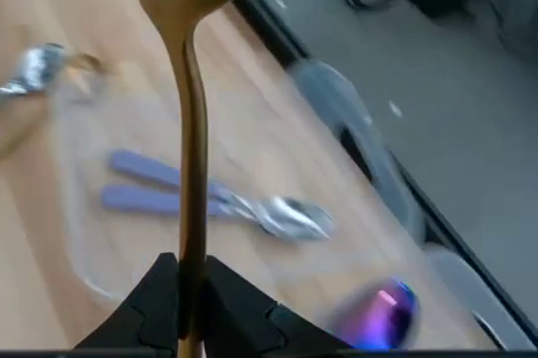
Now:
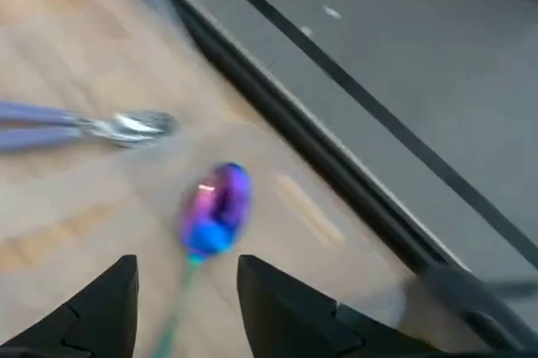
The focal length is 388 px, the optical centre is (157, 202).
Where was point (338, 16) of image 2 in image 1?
[399, 114]
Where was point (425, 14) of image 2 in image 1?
[488, 131]
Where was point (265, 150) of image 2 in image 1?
[411, 269]
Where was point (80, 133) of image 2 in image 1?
[229, 210]
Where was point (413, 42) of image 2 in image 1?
[473, 155]
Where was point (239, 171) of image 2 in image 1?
[412, 297]
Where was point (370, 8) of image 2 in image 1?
[434, 114]
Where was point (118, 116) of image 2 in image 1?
[277, 201]
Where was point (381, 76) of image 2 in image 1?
[437, 182]
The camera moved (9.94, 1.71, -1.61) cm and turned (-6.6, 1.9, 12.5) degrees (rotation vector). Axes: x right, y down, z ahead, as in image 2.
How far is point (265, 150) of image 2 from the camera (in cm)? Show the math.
In image 1: (411, 269)
Lens distortion: small
Without the rotation = (411, 269) rotated by (6.6, -1.9, -12.5) degrees = (395, 170)
Disparity in x = 395 − 265 = 130 px
Pixels from centre = 395 − 157 = 238 px
Depth = (focal length × move right − pixels from centre × move ahead) / disparity = (388 × 9.94 − 238 × (-1.61)) / 130 = (3856.72 − (-383.18)) / 130 = 4239.9 / 130 = 32.6 cm
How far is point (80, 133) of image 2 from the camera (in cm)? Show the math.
In image 1: (229, 210)
Lens distortion: small
Without the rotation = (229, 210) rotated by (6.6, -1.9, -12.5) degrees = (211, 151)
Disparity in x = 211 − 80 = 131 px
Pixels from centre = 211 − 157 = 54 px
Depth = (focal length × move right − pixels from centre × move ahead) / disparity = (388 × 9.94 − 54 × (-1.61)) / 131 = (3856.72 − (-86.94)) / 131 = 3943.66 / 131 = 30.1 cm
